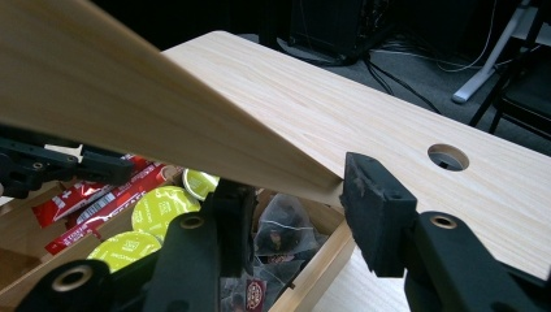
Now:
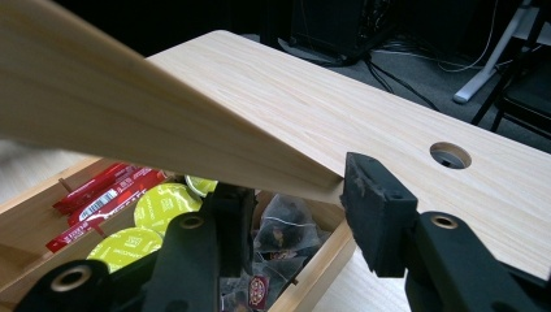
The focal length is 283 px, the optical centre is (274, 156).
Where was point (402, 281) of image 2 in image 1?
[400, 282]
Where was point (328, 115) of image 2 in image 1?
[326, 116]
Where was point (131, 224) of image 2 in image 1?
[129, 227]
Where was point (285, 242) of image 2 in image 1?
[282, 245]
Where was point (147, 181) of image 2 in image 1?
[146, 183]
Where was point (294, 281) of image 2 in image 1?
[291, 285]
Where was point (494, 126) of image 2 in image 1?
[493, 126]
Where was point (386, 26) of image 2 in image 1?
[385, 26]
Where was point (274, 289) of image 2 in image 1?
[272, 293]
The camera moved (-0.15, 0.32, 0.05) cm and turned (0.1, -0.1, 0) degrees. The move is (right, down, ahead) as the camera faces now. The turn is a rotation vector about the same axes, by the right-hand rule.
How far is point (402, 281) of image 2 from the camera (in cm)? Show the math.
Same point in image 1: (400, 282)
Lens distortion: small
Without the rotation = (400, 282) rotated by (-0.1, 0.1, 0) degrees = (401, 283)
Shift in y = 283 - 281 = 2 px, too small to triangulate
Depth ~ 25.3 cm
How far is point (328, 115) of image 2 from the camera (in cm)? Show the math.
Same point in image 1: (326, 116)
Lens distortion: small
Without the rotation = (326, 116) rotated by (-0.1, 0.1, 0) degrees = (326, 116)
Shift in x = 326 - 328 = -2 px, too small to triangulate
Depth ~ 42.6 cm
